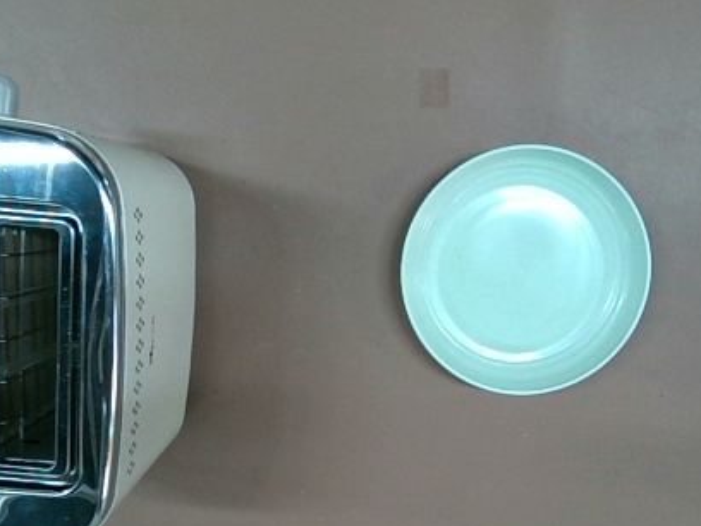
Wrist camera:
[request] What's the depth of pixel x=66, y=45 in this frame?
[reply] Roughly 0.538 m from the viewpoint.
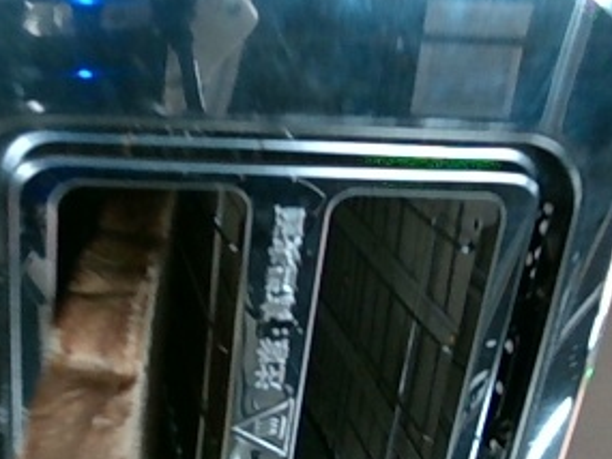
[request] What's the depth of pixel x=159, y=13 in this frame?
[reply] Roughly 0.139 m from the viewpoint.
